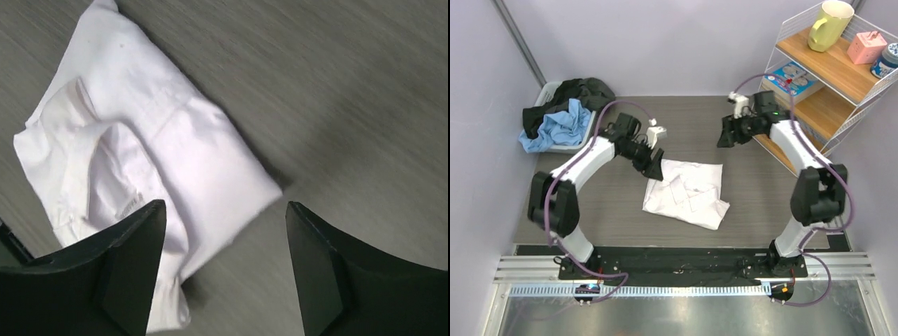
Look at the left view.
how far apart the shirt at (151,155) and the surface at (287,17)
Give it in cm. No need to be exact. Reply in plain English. The shirt at (151,155) and the surface at (287,17) are 18 cm apart.
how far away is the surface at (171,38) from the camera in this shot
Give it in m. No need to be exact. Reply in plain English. The surface at (171,38) has a depth from the camera of 0.31 m.
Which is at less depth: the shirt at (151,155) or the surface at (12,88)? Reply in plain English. Depth-wise, of the shirt at (151,155) and the surface at (12,88), the nearer is the shirt at (151,155).
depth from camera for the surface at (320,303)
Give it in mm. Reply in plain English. In camera coordinates, the surface at (320,303) has a depth of 95 mm.
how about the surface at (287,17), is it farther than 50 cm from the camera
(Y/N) N.
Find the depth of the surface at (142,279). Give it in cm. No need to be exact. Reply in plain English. The surface at (142,279) appears at a camera distance of 11 cm.
